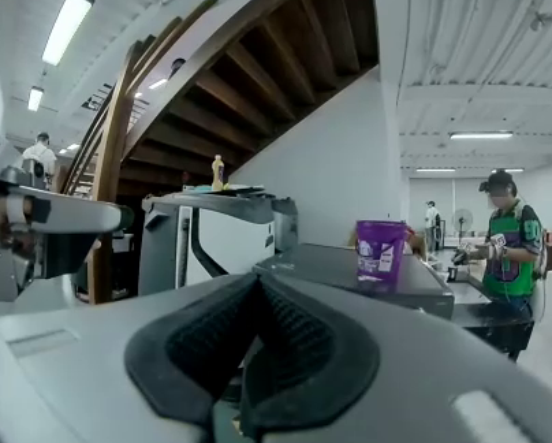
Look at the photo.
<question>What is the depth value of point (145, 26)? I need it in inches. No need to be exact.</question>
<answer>38</answer>
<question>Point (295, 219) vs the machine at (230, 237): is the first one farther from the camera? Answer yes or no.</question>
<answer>Yes</answer>
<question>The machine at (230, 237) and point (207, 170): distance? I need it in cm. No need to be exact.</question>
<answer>145</answer>
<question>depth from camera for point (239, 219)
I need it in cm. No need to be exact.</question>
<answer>91</answer>
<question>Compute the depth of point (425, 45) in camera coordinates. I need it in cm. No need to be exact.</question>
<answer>130</answer>
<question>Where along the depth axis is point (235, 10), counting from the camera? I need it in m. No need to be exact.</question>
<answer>0.90</answer>
